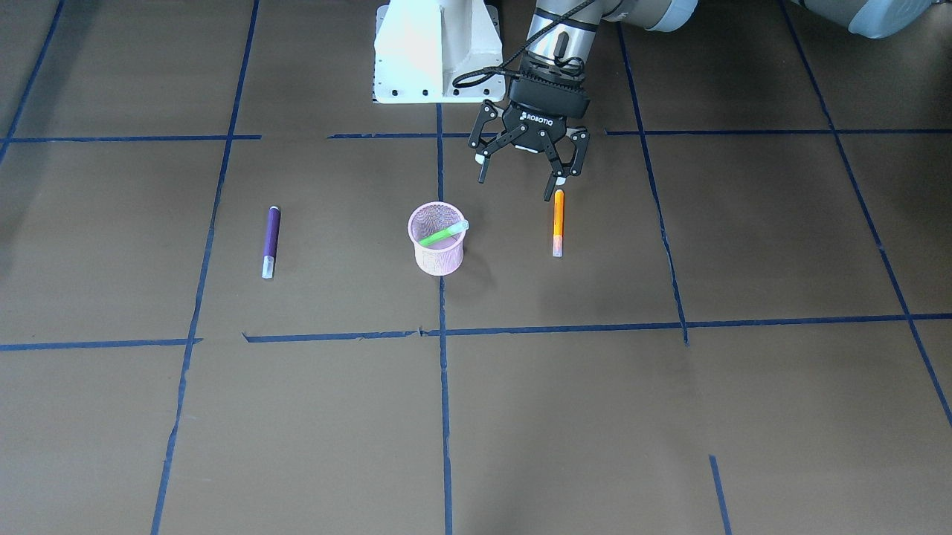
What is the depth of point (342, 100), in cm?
101.9
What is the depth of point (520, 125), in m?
0.635
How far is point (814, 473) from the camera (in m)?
0.772
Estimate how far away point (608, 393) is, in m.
0.809
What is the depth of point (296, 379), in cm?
79.4
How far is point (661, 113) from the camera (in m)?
1.046
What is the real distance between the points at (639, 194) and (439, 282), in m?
0.414
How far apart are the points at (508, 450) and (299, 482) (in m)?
0.305
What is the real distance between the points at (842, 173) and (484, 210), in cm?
70.8
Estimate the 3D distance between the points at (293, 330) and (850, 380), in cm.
90.4
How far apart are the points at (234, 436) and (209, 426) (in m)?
0.042
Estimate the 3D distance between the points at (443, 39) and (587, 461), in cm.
77.0
